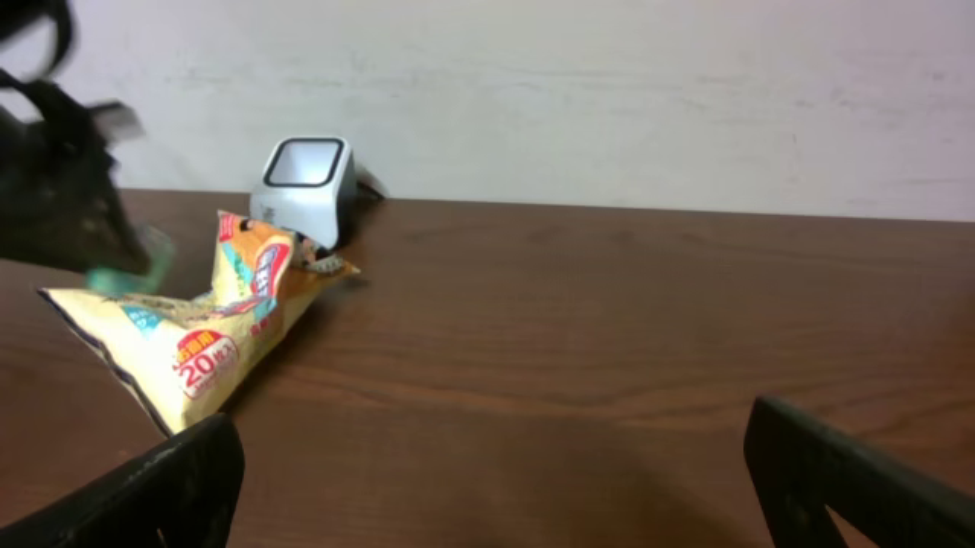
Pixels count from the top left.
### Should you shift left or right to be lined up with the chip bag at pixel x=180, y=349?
left

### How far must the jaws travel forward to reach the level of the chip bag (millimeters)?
173 mm

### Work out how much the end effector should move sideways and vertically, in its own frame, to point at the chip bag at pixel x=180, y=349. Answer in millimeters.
left 181 mm and down 92 mm

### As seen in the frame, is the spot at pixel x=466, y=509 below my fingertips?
yes

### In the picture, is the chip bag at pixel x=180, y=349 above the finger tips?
yes

